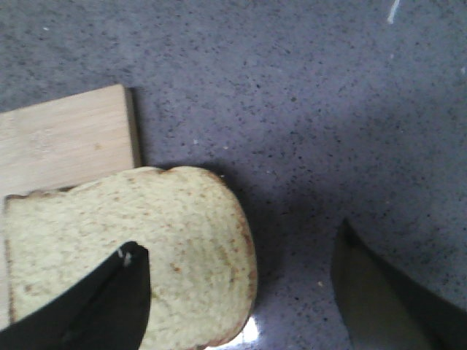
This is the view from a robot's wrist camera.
Q: lateral offset of the bread at (182,233) from the end effector's fingertips. Round it.
Measured left/right from the fingertips, the bread at (182,233) sits 3 cm to the left.

How far does the arm still need to advance before the fingertips are even with the bread at (182,233)? Round it.
The along-axis distance from the fingertips to the bread at (182,233) works out to 9 cm.

